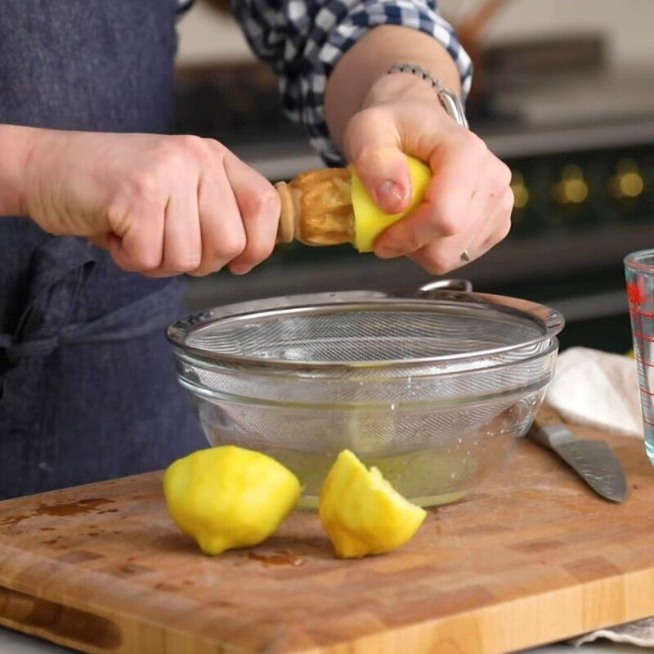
At what distance from the camera does the kitchen knife appear? Use m. Leave out the unit.
=> 1.33
What's the z-distance of the white kitchen towel near (597, 391) from the camera? Use m. Leave out the unit.
=> 1.45
